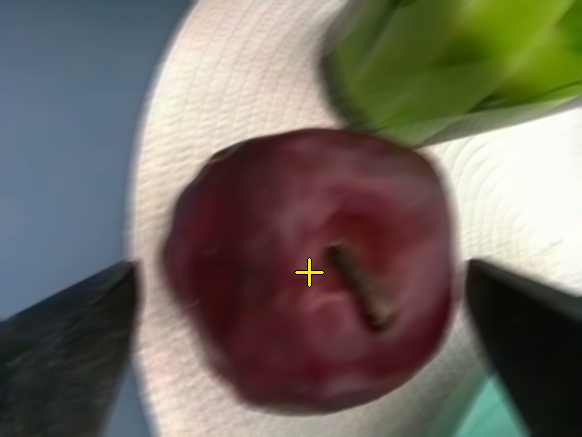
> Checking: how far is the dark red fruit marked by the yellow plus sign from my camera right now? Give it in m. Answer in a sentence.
It's about 0.086 m away.
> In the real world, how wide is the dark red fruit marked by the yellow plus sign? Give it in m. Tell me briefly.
Best guess: 0.065 m.
